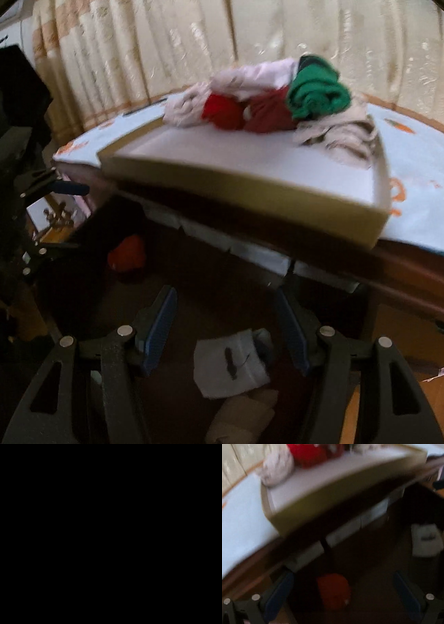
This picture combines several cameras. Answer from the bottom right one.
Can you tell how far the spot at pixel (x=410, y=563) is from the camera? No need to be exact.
22 centimetres.

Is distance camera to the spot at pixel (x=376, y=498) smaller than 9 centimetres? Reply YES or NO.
NO.

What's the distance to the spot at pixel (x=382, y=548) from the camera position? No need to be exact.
26 centimetres.

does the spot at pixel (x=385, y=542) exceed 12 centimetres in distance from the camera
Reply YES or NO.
YES.

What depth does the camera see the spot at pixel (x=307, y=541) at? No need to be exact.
12 centimetres.

